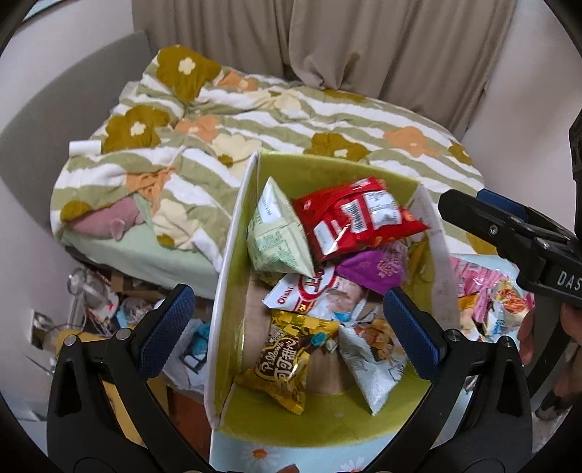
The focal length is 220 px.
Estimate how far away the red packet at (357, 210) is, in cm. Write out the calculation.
Actual size ≈ 7.8 cm
Opposite edges: (350, 183), (368, 249)
Apparent size = sqrt((368 - 350)^2 + (249 - 183)^2) = 68 px
Distance from the camera = focal length * actual size / apparent size = 220 * 7.8 / 68 = 25.2 cm
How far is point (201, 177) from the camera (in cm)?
56.7
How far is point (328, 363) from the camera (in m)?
0.26
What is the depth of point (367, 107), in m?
0.93
